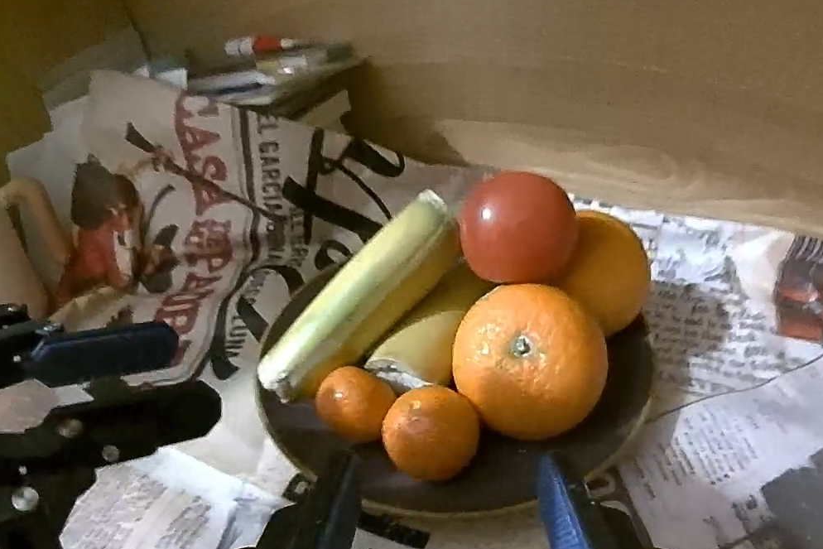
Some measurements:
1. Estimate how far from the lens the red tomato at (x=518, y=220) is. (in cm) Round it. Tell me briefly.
The camera sees the red tomato at (x=518, y=220) at a depth of 19 cm.
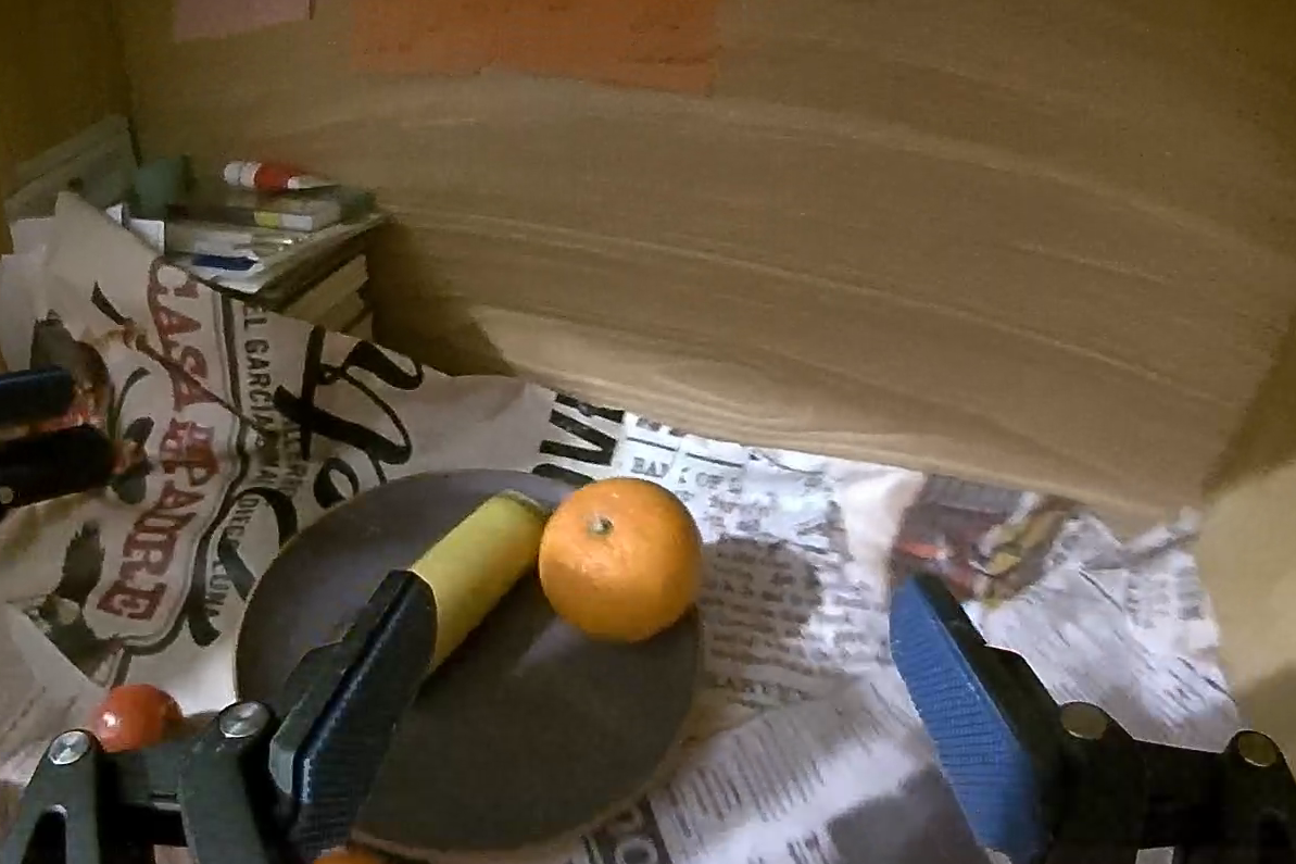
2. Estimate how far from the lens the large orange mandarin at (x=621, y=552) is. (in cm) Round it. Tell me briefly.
The camera sees the large orange mandarin at (x=621, y=552) at a depth of 25 cm.
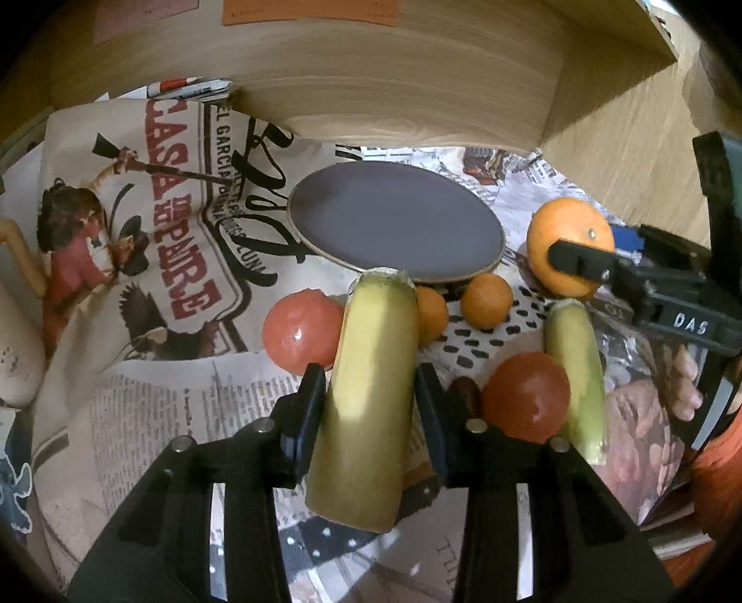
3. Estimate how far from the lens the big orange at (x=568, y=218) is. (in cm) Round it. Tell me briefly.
The camera sees the big orange at (x=568, y=218) at a depth of 14 cm.
